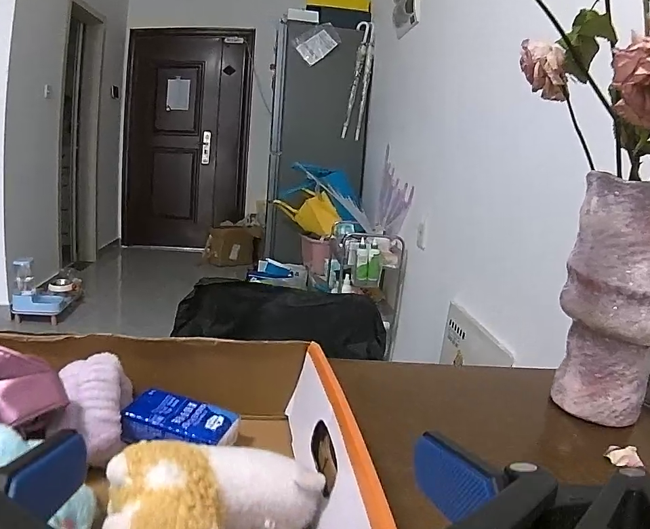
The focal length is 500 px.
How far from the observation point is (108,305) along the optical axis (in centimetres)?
295.9

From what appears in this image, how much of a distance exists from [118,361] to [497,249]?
1.059 meters

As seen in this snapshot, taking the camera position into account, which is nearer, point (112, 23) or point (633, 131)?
point (633, 131)

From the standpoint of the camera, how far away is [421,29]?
185.8 centimetres

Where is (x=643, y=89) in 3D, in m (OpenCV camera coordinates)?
(0.213, -0.119, 0.270)

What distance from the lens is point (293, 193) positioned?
2767 mm

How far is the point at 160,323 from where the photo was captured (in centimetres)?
275.2

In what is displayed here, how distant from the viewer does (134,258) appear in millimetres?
4169

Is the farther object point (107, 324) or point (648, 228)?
point (107, 324)

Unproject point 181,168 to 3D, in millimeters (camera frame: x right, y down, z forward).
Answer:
(-1308, -908, 4503)

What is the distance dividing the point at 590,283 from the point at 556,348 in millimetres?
533

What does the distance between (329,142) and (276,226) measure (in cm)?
59.3

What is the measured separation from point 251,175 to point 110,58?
167.5cm

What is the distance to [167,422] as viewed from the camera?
0.317 m

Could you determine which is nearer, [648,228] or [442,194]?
[648,228]

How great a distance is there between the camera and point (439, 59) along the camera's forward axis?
1.667 metres

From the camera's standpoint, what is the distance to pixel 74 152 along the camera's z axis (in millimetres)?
3415

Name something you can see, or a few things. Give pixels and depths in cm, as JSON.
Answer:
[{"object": "pale knitted roll", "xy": [95, 400], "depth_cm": 29.7}, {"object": "blue tissue pack", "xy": [180, 415], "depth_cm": 33.1}, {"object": "orange-rimmed cardboard box", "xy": [354, 441], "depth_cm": 25.5}, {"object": "white-and-tan plush animal", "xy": [211, 495], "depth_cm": 22.7}, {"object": "pink satin pouch", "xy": [11, 386], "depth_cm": 25.1}]
